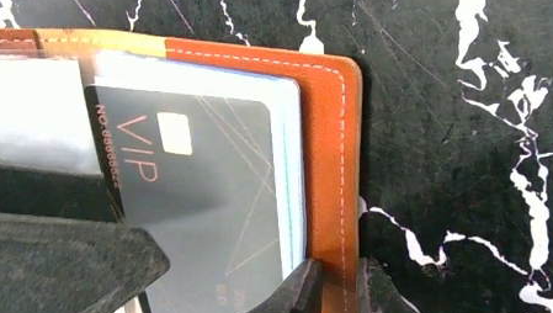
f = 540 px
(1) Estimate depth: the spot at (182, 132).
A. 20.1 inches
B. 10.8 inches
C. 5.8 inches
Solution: C
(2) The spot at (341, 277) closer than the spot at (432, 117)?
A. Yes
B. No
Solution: B
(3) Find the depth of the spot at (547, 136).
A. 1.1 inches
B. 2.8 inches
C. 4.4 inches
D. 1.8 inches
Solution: C
